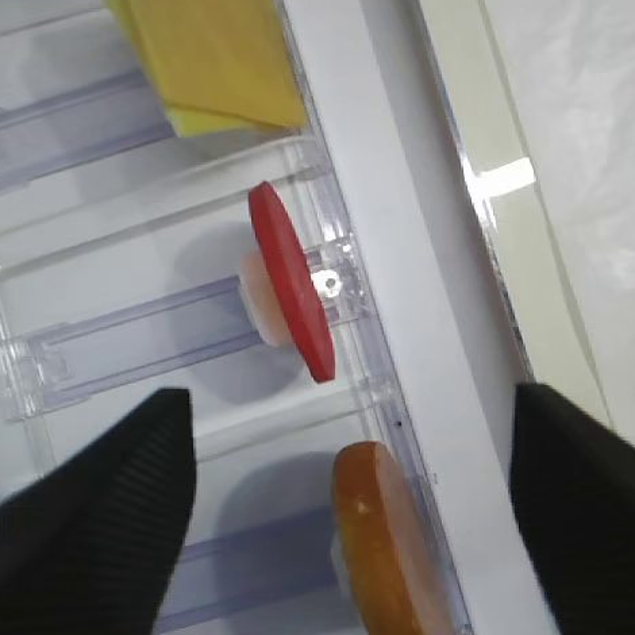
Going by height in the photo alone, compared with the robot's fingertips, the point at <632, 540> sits lower.
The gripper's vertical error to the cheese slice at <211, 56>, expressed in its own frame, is 57 millimeters up.
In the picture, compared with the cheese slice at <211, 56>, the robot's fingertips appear lower.
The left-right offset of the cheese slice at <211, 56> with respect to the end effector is 52 millimeters left.
